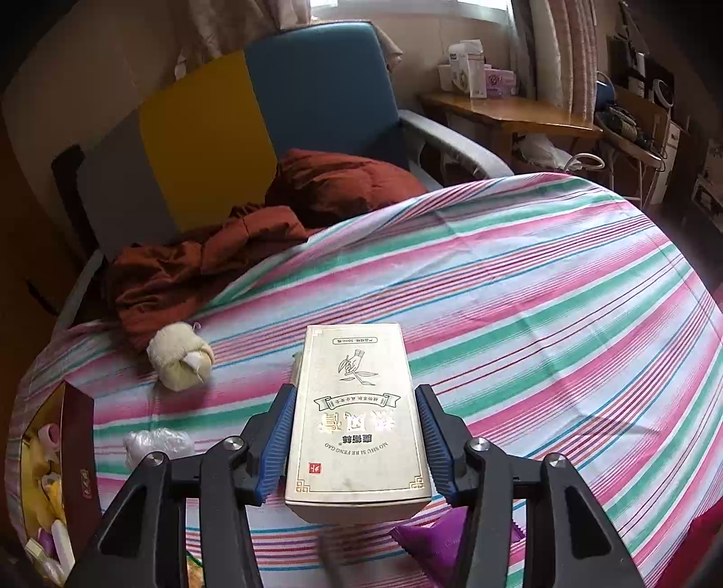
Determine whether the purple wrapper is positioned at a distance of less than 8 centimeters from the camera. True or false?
False.

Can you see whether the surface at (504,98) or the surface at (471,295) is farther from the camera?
The surface at (504,98).

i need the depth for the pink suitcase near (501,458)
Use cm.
I can't spot any pink suitcase.

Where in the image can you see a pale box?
(357,421)

